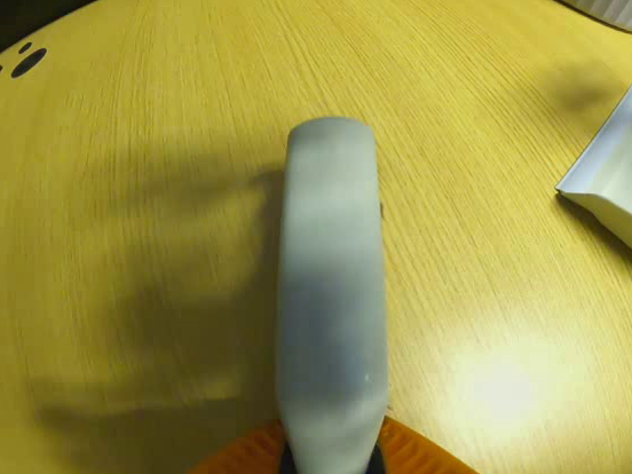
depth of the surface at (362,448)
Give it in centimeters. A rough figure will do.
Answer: 8 centimeters.
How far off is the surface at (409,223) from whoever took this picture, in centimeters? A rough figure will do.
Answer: 18 centimeters.
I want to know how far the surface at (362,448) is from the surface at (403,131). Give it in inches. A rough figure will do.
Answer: 7 inches.
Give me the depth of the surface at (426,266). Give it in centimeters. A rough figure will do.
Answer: 17 centimeters.
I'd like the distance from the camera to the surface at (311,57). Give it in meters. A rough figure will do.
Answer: 0.21 meters.
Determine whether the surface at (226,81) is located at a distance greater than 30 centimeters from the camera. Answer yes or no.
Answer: No.
